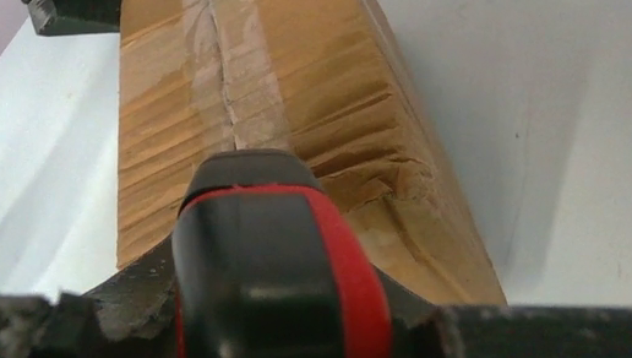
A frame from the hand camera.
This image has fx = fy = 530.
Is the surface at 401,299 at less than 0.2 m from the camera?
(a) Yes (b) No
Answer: a
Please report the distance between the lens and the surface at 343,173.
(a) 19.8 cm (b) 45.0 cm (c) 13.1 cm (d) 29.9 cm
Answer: a
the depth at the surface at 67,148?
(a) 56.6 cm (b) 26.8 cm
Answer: a
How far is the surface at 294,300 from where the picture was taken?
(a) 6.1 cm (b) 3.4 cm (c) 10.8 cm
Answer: a
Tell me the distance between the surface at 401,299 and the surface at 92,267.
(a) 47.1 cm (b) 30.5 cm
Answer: a
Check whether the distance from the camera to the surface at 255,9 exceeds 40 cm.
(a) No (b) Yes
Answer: a
